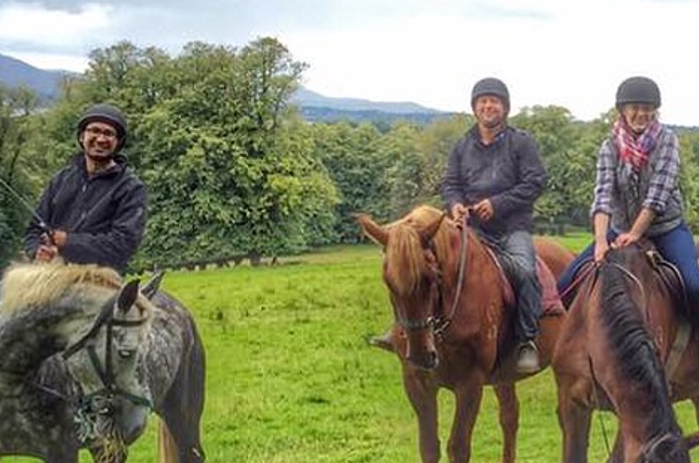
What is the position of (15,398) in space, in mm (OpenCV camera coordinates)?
(-2114, 1080, 6840)

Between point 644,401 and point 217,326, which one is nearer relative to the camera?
point 644,401

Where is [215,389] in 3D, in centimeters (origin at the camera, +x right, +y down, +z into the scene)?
(-222, 269, 1755)

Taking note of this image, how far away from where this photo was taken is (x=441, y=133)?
60971 mm

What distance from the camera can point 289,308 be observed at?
24.4 m

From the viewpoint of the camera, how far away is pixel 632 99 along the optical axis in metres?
8.06

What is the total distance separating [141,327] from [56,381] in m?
0.69

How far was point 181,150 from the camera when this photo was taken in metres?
43.5

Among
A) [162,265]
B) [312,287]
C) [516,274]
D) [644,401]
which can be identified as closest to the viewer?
[644,401]

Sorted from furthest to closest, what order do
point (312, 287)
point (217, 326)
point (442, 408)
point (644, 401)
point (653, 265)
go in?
1. point (312, 287)
2. point (217, 326)
3. point (442, 408)
4. point (653, 265)
5. point (644, 401)

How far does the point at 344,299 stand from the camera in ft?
83.0

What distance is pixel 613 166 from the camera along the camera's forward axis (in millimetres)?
8189

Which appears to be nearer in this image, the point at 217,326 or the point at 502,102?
the point at 502,102

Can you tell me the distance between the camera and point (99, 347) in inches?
259

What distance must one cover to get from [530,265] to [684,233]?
1709 millimetres

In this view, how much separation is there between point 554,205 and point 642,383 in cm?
4274

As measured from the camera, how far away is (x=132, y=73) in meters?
46.6

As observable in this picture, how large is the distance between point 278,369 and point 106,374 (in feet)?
39.1

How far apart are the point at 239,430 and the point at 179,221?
1133 inches

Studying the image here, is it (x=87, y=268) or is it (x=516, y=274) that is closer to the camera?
(x=87, y=268)

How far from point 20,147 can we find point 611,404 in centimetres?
3921

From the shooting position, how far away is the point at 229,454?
13259mm

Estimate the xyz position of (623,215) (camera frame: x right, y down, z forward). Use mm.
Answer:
(2303, -134, 8202)
